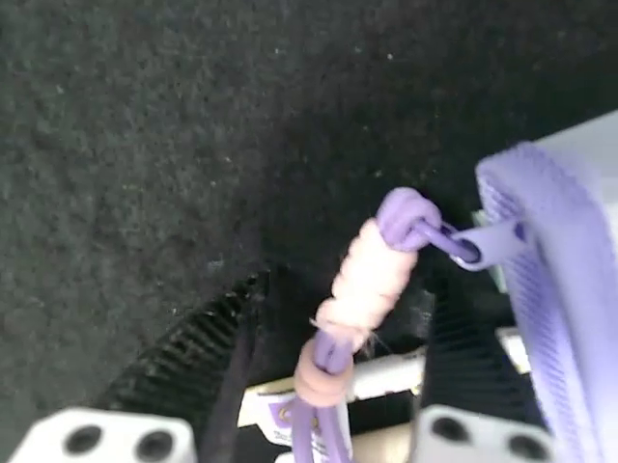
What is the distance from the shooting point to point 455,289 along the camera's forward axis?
0.395ft

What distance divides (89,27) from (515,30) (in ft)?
0.327

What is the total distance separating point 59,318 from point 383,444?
0.117m

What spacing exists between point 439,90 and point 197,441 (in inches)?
3.63

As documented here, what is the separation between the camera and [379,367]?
133 millimetres

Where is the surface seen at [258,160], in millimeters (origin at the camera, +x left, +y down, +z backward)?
(12, -18, -118)

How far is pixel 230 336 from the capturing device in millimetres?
104

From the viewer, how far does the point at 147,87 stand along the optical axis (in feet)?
0.366

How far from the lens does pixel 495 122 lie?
10.9cm

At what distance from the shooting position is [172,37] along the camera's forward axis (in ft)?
0.347

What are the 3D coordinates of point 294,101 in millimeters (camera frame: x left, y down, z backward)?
(2, -31, -110)

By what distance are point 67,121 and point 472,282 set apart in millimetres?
121

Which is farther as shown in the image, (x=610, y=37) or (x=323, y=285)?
(x=323, y=285)

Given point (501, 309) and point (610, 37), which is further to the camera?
point (501, 309)

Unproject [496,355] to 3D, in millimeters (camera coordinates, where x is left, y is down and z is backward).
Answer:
(-41, 27, -92)

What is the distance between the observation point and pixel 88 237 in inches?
5.24

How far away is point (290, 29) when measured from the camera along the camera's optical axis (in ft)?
0.337

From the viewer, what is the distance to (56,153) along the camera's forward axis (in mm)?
122

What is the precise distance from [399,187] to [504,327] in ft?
0.186

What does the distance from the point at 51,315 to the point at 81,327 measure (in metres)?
0.010

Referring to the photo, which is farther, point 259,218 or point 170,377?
point 259,218
